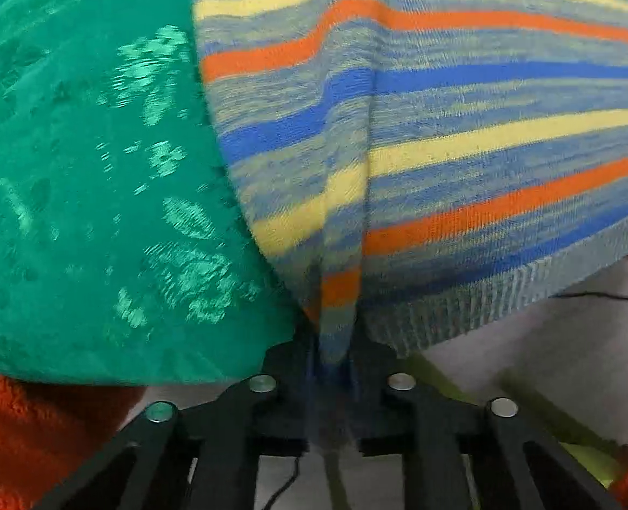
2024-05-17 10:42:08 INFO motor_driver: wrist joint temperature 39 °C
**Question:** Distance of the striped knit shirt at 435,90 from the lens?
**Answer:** Looks like 10.0 centimeters.

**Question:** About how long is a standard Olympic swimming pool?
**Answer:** A standard Olympic swimming pool is 50 metres long.

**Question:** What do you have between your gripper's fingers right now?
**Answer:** A pinched edge of a striped knit fabric is between my gripper's fingers.

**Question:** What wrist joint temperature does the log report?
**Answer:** The log reports a wrist joint temperature of 39 °C.

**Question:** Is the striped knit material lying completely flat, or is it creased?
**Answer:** It is creased, with a fold running down to where it is pinched.

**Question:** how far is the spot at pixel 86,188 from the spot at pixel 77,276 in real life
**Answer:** My estimate is 3.5 centimeters.

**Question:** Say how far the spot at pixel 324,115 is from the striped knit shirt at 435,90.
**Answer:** The distance is about 4.1 centimeters.

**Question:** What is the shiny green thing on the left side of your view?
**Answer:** A piece of green, velvety fabric

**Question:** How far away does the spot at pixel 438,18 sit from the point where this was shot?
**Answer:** Roughly 9.8 centimeters from the viewpoint.

